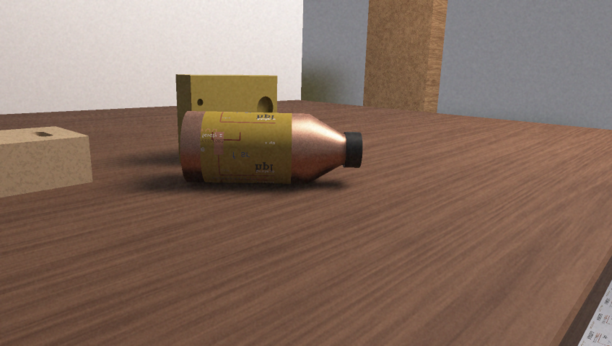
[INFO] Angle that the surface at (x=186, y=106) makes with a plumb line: 0 degrees
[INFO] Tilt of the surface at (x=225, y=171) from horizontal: 59 degrees
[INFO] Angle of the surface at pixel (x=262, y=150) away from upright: 7 degrees
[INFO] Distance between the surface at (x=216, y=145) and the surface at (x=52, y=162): 12 cm
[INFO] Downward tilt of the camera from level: 14 degrees
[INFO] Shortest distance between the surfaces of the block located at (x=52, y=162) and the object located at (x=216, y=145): 8 cm
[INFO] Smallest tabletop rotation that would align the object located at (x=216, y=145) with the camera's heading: 87 degrees
